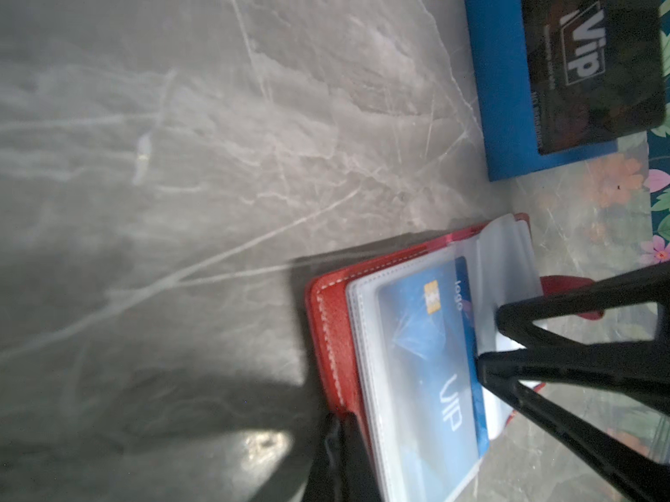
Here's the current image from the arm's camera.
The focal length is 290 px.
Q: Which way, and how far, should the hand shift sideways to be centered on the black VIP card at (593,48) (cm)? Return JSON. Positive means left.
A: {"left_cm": -11.3}
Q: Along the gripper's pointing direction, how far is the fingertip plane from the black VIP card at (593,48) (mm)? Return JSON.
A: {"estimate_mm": 99}
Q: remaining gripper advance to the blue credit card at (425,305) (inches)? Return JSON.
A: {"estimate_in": 1.1}
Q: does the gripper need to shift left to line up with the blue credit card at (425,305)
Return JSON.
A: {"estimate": false}
